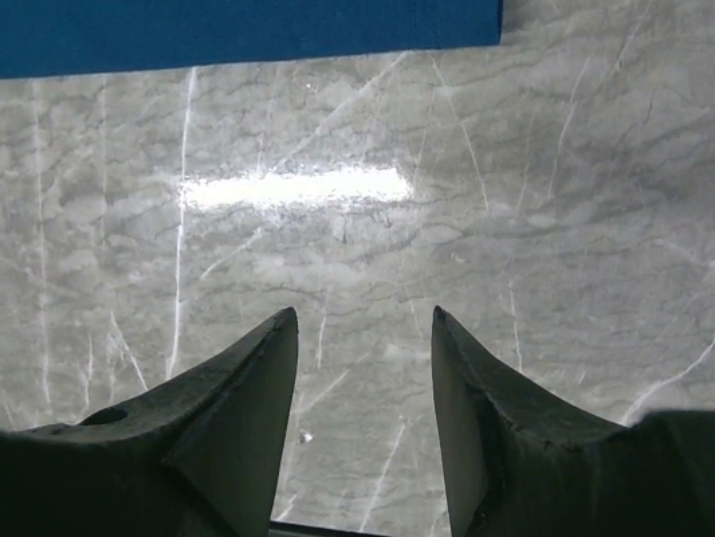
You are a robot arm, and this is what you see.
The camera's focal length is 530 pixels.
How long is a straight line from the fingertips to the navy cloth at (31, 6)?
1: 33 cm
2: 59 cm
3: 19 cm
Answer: 3
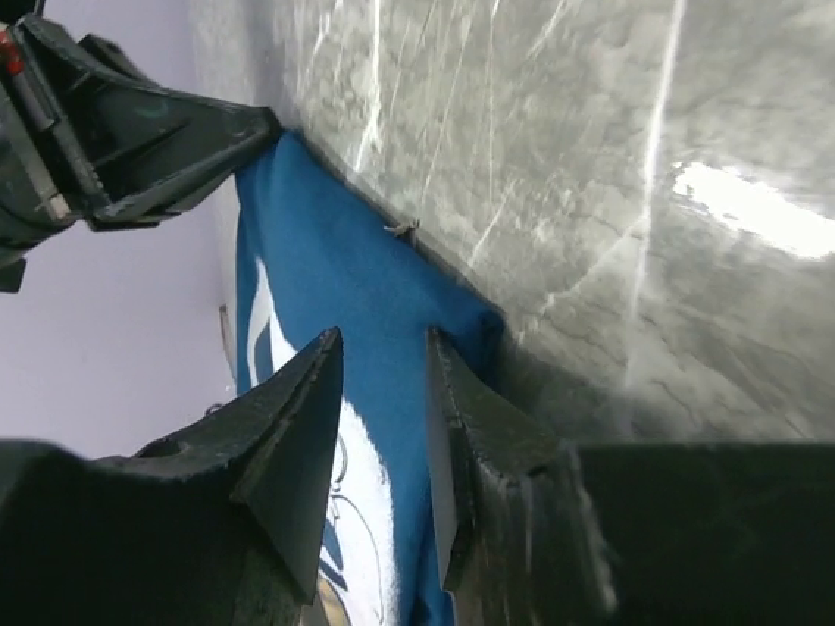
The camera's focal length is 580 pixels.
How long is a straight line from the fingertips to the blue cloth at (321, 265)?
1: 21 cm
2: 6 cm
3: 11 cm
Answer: 2
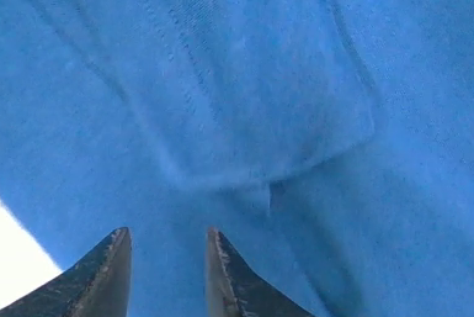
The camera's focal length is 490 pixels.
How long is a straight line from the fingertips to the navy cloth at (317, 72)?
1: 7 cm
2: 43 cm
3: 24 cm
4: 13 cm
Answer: 1
